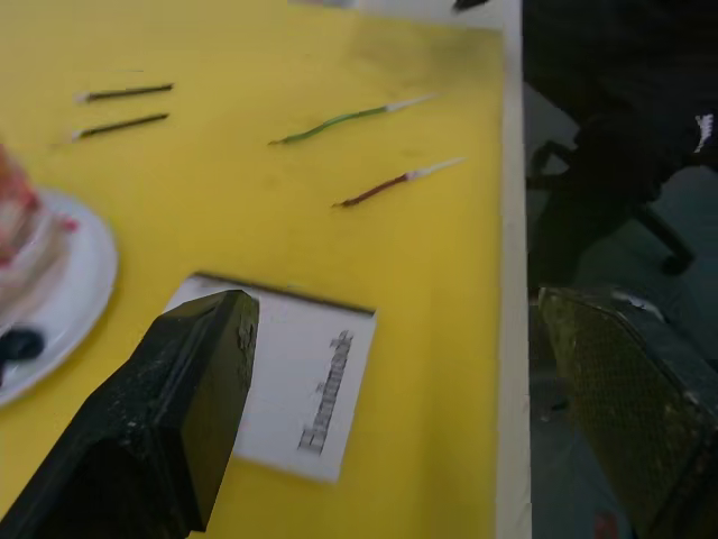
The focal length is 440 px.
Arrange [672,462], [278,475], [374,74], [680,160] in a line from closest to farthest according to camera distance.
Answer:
[672,462]
[278,475]
[374,74]
[680,160]

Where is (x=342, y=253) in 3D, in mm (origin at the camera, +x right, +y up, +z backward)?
(-8, 6, -228)

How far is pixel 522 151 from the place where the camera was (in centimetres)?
30.5

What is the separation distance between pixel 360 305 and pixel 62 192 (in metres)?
0.174

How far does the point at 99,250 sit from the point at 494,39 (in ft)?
1.255

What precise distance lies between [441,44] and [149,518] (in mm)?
419

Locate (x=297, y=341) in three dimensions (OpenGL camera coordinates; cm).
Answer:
(-2.5, -3.2, -18.4)

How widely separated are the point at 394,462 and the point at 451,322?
70 mm

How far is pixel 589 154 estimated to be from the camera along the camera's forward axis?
824mm

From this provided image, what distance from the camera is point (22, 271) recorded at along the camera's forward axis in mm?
159

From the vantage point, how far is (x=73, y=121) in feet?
0.926

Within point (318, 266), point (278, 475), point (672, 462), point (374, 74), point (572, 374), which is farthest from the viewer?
point (374, 74)

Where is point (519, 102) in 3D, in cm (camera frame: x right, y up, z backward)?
(12.6, 12.6, -34.5)

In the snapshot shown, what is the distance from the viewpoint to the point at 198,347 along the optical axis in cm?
6.9

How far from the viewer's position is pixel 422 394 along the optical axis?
7.27 inches

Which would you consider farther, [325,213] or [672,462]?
[325,213]

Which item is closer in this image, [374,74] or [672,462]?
[672,462]

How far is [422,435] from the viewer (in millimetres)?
173

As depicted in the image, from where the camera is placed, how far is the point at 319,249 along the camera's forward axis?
228 millimetres

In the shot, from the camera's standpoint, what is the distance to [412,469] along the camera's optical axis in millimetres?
165

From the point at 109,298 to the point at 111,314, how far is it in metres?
0.012

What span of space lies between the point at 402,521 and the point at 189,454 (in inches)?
4.69

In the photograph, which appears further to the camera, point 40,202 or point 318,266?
point 318,266
